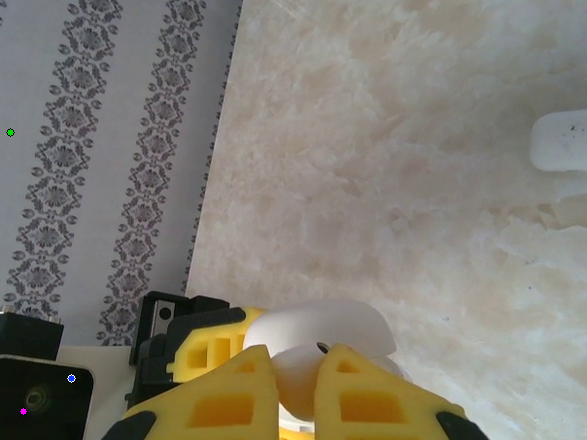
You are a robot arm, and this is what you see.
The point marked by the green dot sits 51.7 cm from the camera.
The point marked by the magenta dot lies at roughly 12.0 cm from the camera.
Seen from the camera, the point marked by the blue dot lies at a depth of 13.5 cm.
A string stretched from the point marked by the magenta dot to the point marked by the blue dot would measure 1.7 cm.
